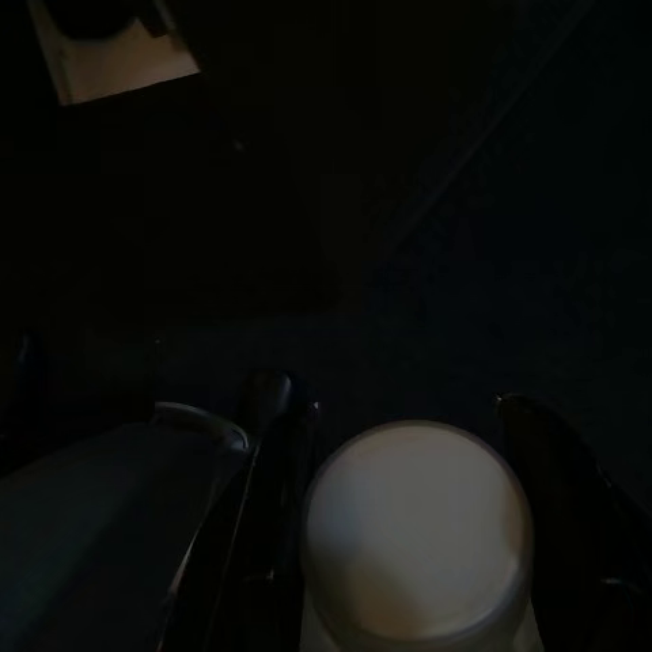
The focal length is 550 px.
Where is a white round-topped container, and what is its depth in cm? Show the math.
Location: (417, 544)
Edge pixels: (303, 536), (531, 536)
Span in pixels = 531 - 303 = 228 px
True span ≈ 3.2 cm
Distance from the camera = focal length * true span / span in pixels = 550 * 3.2 / 228 = 7.7 cm
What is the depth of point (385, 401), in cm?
60.9
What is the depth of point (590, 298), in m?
0.61
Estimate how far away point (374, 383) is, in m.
0.61
